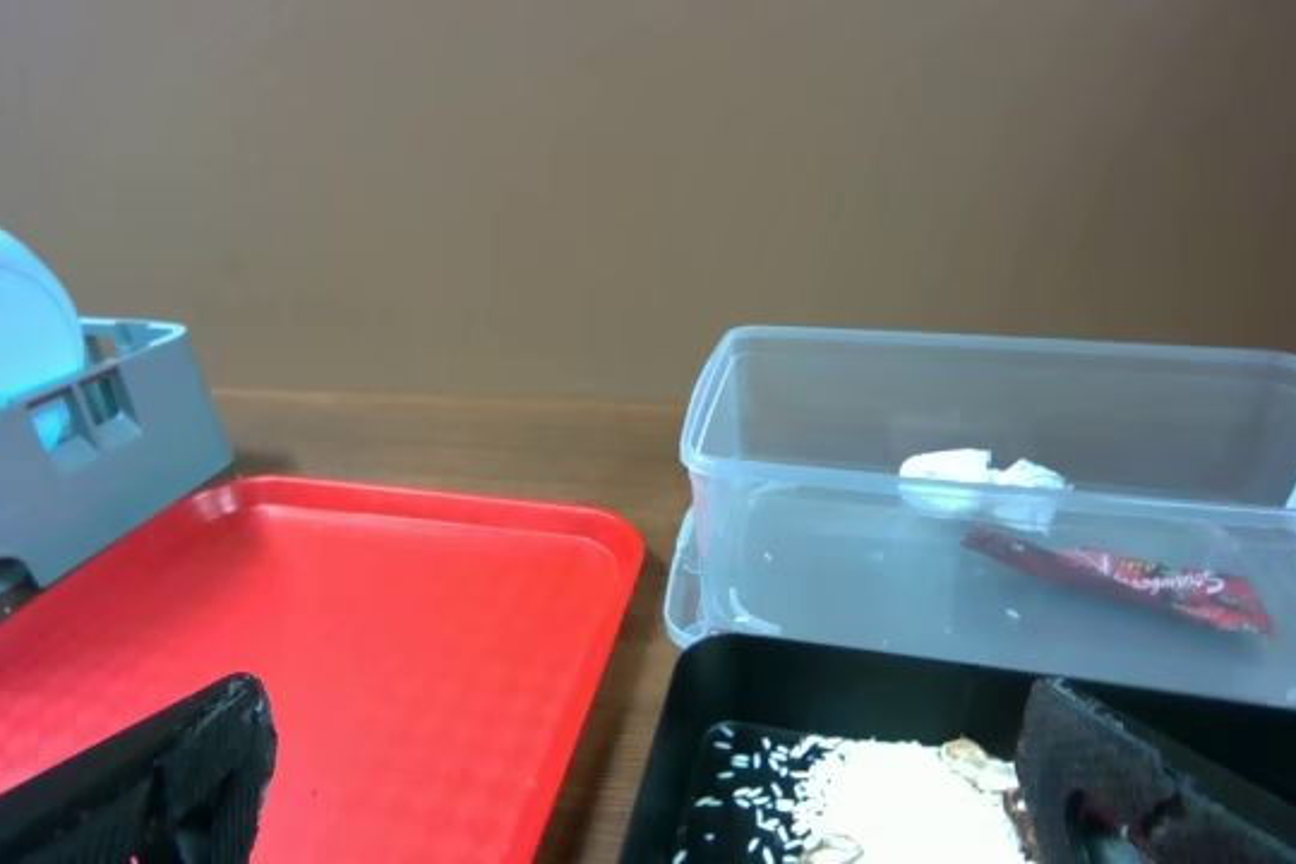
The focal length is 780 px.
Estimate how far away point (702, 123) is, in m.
0.546
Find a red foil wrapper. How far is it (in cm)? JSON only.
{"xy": [1206, 596], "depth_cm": 31.2}
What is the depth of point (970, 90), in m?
0.512
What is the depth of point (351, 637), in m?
0.382
